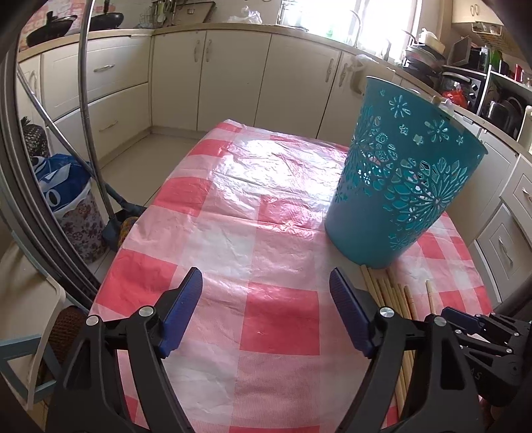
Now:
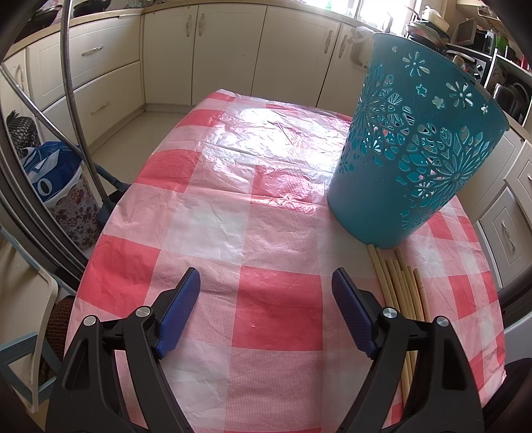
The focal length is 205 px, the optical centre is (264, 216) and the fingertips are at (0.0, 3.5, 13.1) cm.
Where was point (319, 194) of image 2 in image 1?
[317, 221]
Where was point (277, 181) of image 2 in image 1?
[280, 209]
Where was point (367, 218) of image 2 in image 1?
[359, 241]
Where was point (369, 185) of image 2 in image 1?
[360, 212]
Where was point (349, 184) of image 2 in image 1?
[344, 212]
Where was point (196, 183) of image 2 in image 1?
[208, 209]
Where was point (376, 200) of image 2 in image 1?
[366, 225]
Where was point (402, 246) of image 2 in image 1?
[393, 266]
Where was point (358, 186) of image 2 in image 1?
[351, 213]
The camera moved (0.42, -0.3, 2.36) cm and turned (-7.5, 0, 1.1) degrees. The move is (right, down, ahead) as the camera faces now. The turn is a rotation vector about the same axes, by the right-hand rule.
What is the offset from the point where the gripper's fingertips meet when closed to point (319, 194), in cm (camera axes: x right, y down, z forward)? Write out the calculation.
Same point in image 1: (317, 221)
Lens distortion: small
With the camera's turn undone = (317, 221) rotated by (7.5, 0, -1.1) degrees = (317, 193)
Disparity in x = 317 - 319 = -2 px, too small to triangulate
Depth by eye ≈ 19.8 cm
Right of the camera ≈ 5.4 cm
Down from the camera ≈ -2.3 cm
From the fingertips = (right, down, depth) - fingertips = (5.4, -2.3, 19.8) - (0.0, 3.5, 13.1) = (5.4, -5.8, 6.7) cm
Is that point where the fingertips would close? no
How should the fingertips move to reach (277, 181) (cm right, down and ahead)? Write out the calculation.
Same point in image 1: (280, 209)
Lens distortion: small
With the camera's turn undone = (280, 209) rotated by (7.5, 0, -1.1) degrees = (280, 182)
Disparity in x = 280 - 277 = 3 px, too small to triangulate
Depth by eye ≈ 19.7 cm
Right of the camera = (x - centre x) * depth / focal length = (277 - 264) * 19.7 / 205 = 1.2 cm
Down from the camera = (y - centre y) * depth / focal length = (181 - 216) * 19.7 / 205 = -3.4 cm
From the fingertips = (right, down, depth) - fingertips = (1.2, -3.4, 19.7) - (0.0, 3.5, 13.1) = (1.2, -6.9, 6.6) cm
Is that point where the fingertips would close? no
